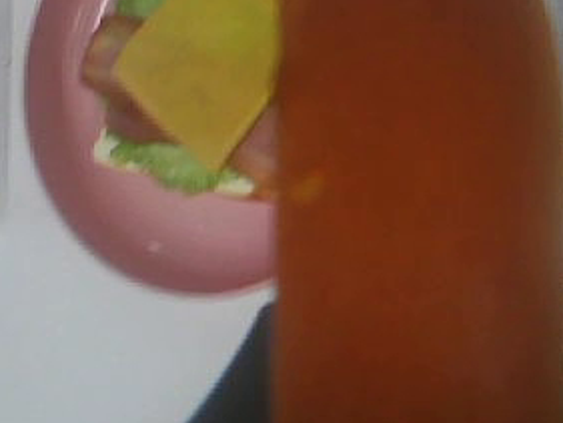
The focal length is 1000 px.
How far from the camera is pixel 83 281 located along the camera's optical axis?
1.790ft

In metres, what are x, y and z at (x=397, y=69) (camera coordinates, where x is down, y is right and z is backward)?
(-0.009, 0.008, -0.066)

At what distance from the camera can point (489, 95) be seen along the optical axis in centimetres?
6.6

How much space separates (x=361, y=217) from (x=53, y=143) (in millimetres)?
466

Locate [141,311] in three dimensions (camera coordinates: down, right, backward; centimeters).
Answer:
(5.0, -7.0, -52.5)

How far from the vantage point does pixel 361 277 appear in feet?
0.213

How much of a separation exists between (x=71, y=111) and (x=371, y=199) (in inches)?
18.60

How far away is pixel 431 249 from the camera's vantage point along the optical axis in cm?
6.5

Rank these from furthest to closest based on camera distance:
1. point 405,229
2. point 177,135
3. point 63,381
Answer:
point 63,381
point 177,135
point 405,229

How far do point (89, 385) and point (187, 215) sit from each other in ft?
0.370

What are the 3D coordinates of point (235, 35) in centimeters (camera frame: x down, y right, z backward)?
(-7.9, -2.1, -44.8)

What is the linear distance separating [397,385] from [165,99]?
409 mm

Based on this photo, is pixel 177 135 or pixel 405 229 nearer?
pixel 405 229

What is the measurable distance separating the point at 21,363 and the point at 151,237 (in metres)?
0.123

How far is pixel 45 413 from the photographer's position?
564mm

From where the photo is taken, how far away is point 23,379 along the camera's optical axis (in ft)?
1.877

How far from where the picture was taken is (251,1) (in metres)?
0.446

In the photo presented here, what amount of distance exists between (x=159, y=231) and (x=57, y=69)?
10.1 centimetres

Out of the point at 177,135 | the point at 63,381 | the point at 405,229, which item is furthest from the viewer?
the point at 63,381

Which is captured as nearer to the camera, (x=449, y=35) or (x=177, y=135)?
(x=449, y=35)

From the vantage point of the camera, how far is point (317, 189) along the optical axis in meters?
0.065

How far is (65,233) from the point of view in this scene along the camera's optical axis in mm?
551

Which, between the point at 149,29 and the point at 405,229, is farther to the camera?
the point at 149,29
